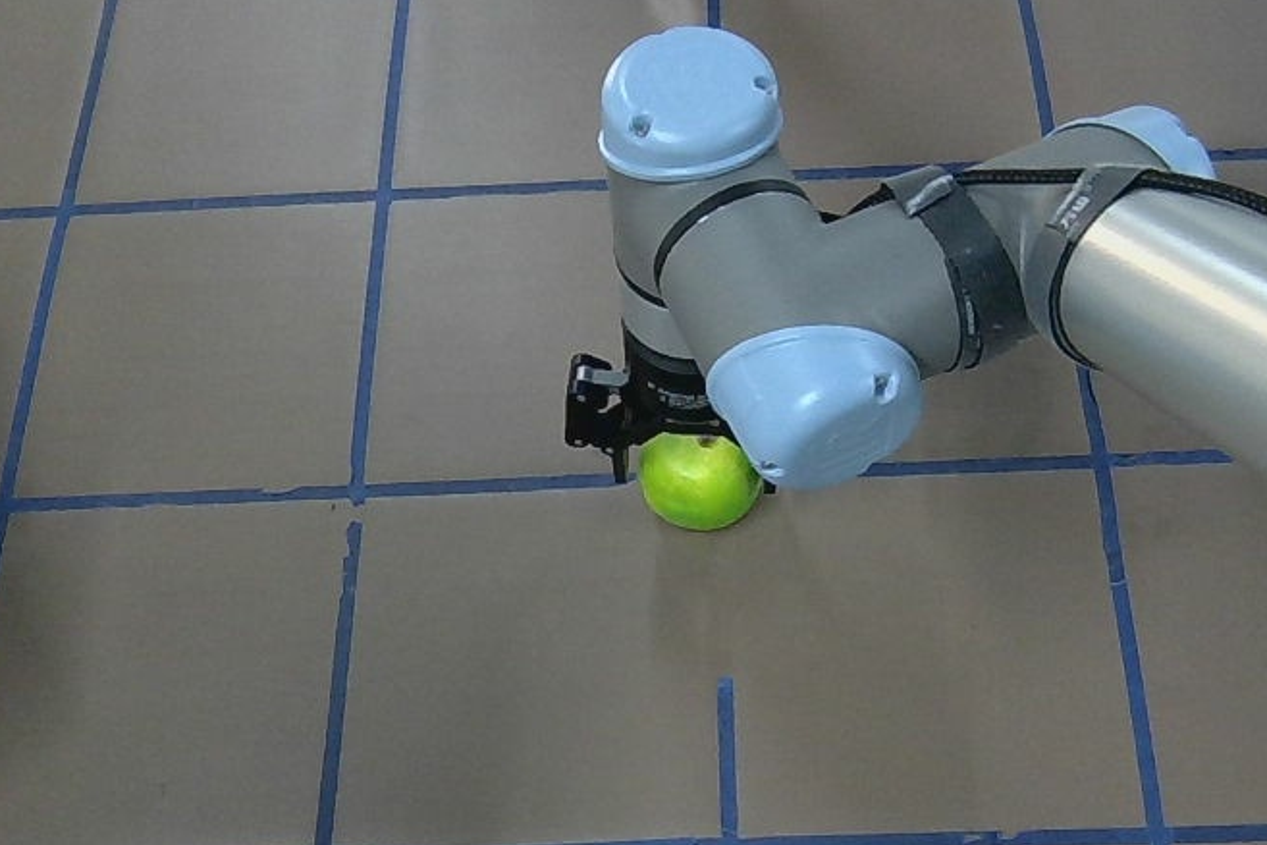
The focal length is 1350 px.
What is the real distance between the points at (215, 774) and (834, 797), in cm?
37.7
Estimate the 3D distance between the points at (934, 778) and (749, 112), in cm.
42.6
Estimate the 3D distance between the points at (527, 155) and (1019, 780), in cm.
56.3
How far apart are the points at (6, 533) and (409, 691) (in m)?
0.30
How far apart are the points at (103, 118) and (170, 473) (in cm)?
32.3
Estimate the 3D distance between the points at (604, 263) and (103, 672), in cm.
42.9
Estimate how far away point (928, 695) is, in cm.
81.6
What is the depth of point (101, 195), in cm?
100.3
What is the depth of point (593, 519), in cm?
87.4
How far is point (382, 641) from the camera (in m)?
0.85
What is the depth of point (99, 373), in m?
0.94
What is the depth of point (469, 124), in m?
1.02
